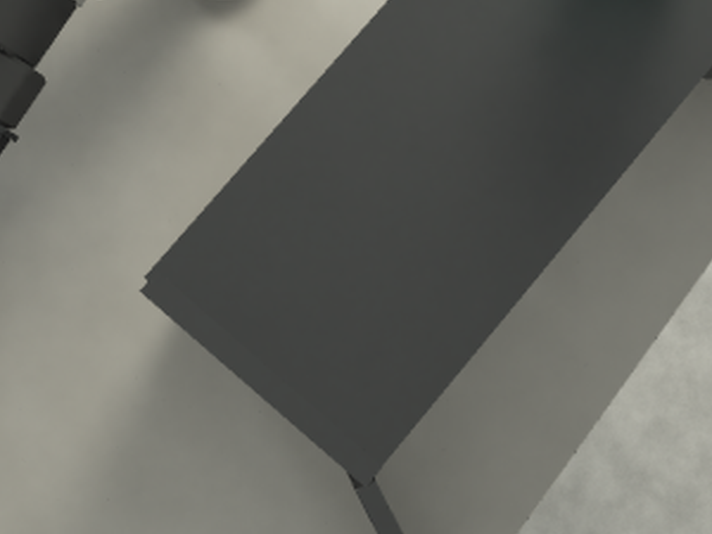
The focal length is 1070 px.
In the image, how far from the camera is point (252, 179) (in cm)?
65.8

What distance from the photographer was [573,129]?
2.218 feet

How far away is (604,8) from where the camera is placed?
26.77 inches

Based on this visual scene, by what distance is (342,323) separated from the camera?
2.167ft

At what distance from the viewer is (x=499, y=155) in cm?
67.2

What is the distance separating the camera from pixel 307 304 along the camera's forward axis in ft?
2.162

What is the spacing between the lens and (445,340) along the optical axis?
0.666 metres

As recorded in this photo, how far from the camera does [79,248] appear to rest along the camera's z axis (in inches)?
42.83
